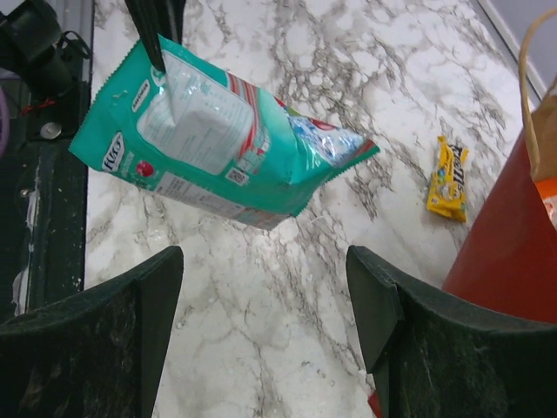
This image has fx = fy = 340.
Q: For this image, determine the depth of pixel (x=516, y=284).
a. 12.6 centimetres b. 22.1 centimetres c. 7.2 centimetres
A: b.
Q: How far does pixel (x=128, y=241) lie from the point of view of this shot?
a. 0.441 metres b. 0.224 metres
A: a.
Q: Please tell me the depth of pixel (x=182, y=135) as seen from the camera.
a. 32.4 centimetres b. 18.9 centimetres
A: b.
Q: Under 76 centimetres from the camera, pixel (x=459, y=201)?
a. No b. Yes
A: b.
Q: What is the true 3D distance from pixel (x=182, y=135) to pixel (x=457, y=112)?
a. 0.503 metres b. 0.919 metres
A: a.
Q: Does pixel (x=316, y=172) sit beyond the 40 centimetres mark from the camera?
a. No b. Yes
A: a.
